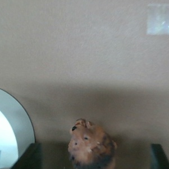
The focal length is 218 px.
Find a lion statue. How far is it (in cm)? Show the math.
Position in the image: (92, 156)
Endpoints: (70, 159), (115, 159)
Apparent size = 115 - 70 = 45 px
Actual size: about 3.3 cm
Distance from the camera = focal length * actual size / apparent size = 218 * 3.3 / 45 = 16.0 cm
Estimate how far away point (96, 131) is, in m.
0.161
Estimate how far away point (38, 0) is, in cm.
21.6
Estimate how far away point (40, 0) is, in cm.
21.6
